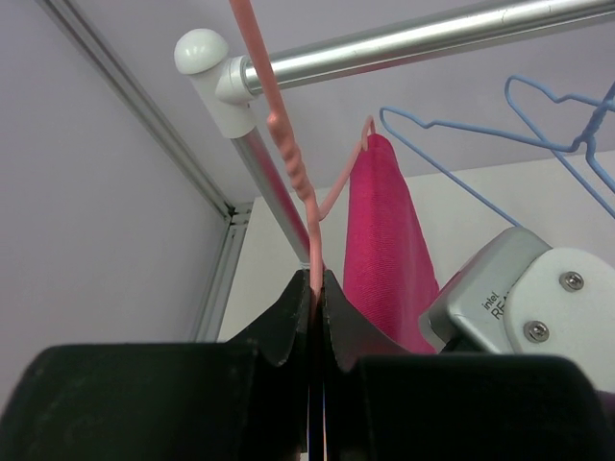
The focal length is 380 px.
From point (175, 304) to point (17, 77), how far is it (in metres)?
0.425

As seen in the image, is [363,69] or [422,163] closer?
[363,69]

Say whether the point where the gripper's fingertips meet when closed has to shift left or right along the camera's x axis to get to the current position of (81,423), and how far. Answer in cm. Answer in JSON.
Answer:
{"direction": "left", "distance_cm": 2.0}

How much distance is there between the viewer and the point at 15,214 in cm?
45.6

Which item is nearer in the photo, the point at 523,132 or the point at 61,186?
the point at 61,186

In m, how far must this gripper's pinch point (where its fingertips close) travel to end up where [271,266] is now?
0.583

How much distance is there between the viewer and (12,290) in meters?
0.445

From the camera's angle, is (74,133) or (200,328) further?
(200,328)

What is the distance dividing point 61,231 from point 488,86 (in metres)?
0.652

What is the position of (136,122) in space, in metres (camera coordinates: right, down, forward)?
(-0.307, -0.190, 0.652)

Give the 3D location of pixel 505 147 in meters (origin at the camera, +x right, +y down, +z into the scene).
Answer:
(0.340, -0.147, 0.654)

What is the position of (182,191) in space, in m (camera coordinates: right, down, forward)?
(-0.261, -0.079, 0.752)

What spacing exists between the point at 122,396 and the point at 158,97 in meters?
0.722

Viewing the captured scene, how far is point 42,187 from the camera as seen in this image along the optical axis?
49.0cm

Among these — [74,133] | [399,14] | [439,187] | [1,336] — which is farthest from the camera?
[439,187]

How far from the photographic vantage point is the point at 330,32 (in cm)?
53.2

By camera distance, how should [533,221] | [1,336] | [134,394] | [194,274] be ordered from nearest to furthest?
[134,394] → [1,336] → [533,221] → [194,274]

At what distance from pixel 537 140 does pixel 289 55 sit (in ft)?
1.929

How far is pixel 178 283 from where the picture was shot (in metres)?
0.717

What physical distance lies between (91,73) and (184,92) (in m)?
0.139

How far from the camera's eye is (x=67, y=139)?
1.730ft

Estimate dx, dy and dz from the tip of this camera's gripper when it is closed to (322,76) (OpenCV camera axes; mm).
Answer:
(4, -103, 54)

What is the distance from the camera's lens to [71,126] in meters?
0.535

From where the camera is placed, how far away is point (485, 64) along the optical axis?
0.539 m

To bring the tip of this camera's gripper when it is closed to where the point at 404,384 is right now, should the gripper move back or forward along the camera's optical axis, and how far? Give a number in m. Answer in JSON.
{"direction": "back", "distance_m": 0.118}

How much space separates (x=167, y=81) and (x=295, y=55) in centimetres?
51.5

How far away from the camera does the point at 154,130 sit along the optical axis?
680 mm
